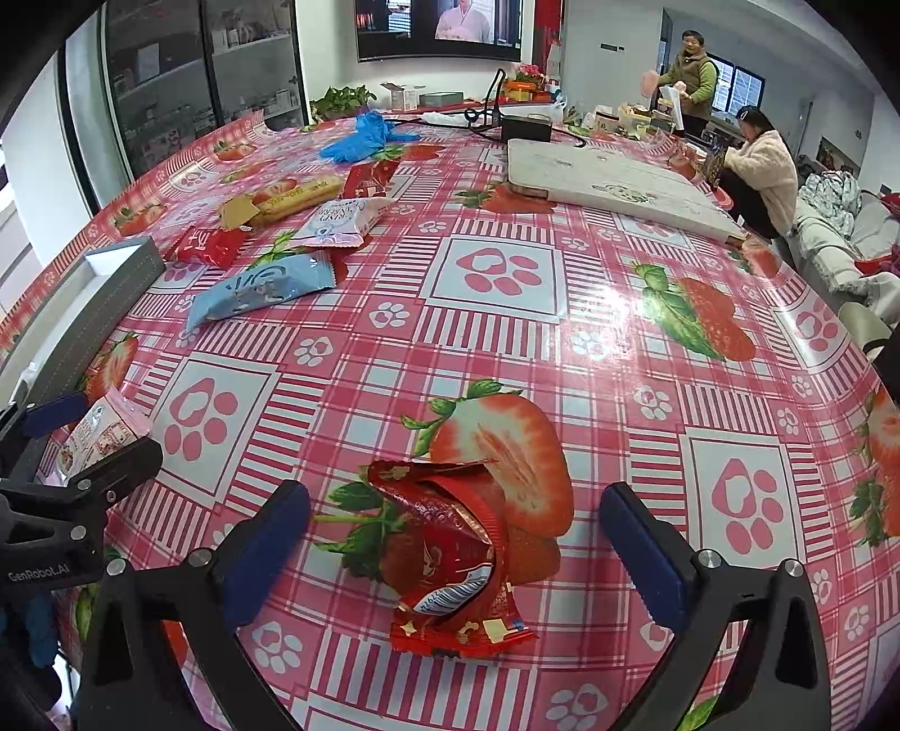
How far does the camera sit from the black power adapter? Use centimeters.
35.7

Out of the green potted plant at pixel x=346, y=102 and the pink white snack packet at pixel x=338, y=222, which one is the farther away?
green potted plant

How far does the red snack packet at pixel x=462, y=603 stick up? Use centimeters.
3.2

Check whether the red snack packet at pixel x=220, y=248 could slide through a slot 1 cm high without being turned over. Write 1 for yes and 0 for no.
0

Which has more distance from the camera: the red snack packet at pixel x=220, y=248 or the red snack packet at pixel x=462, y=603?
red snack packet at pixel x=220, y=248

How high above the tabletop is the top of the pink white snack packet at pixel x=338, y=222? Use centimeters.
2.3

